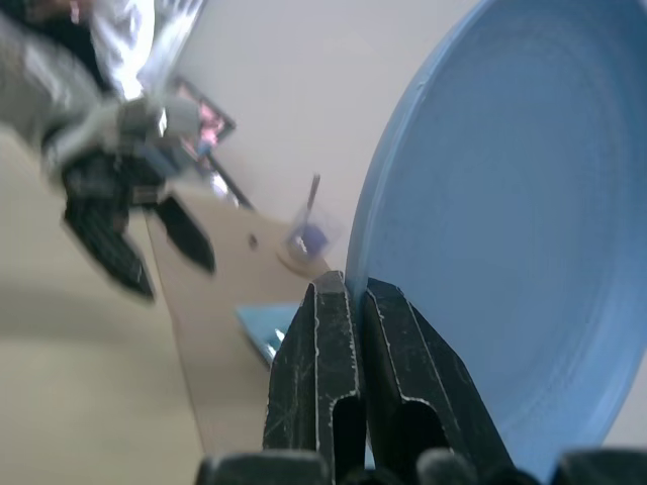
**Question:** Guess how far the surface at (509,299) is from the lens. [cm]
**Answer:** The camera sees the surface at (509,299) at a depth of 15.2 centimetres.

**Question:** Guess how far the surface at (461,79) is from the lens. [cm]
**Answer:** The camera sees the surface at (461,79) at a depth of 11.5 centimetres.

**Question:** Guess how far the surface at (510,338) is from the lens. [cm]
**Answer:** The camera sees the surface at (510,338) at a depth of 15.7 centimetres.

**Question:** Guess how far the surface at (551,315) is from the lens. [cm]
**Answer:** The camera sees the surface at (551,315) at a depth of 17.2 centimetres.

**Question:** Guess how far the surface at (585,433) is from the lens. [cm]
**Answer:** The camera sees the surface at (585,433) at a depth of 16.7 centimetres.

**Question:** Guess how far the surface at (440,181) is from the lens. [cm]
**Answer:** The camera sees the surface at (440,181) at a depth of 12.0 centimetres.

